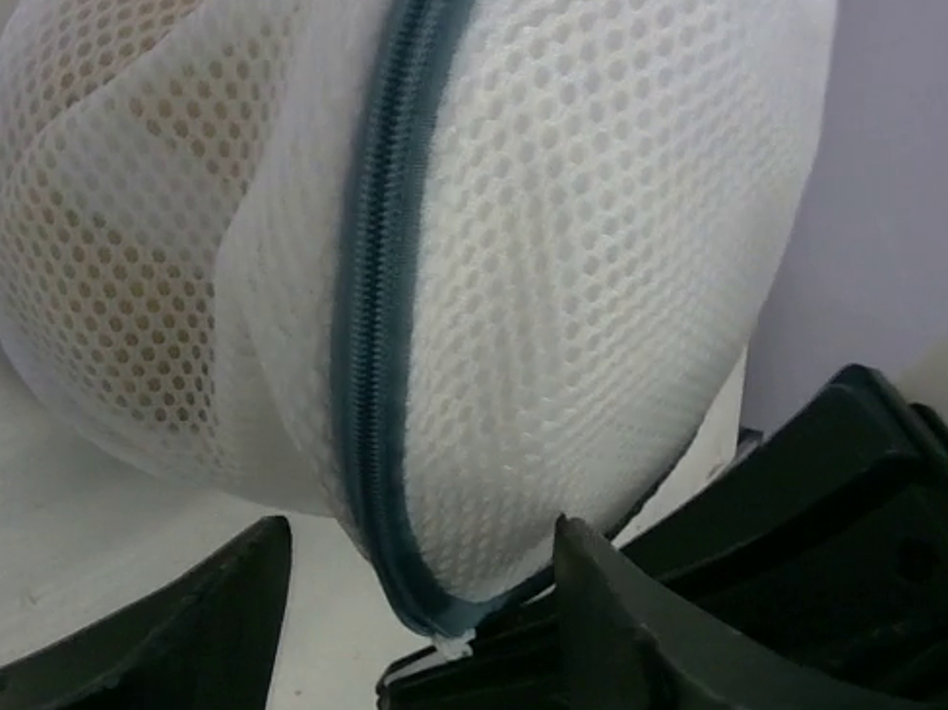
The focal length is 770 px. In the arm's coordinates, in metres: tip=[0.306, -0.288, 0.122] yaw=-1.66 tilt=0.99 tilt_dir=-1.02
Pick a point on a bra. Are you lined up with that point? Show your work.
Bra: at (132, 181)
Spot straight below the gripper: (414, 531)
Offset right in the picture ~ -0.030 m
Offset up in the picture ~ 0.065 m
Picture right, in the arm's axes = (cos(yaw), sin(yaw)) = (cos(-1.66), sin(-1.66)) = (-0.089, -0.996)
Picture up, in the arm's axes = (-sin(yaw), cos(yaw)) = (0.996, -0.089)
Move = offset right * picture right + offset up * picture up = -0.030 * (-0.089, -0.996) + 0.065 * (0.996, -0.089) = (0.067, 0.024) m
New position = tip + move = (0.306, -0.288) + (0.067, 0.024) = (0.373, -0.264) m
Distance to move = sqrt(0.067**2 + 0.024**2) = 0.071 m
Lined up (within 0.02 m)? 0.071 >= 0.02, so no
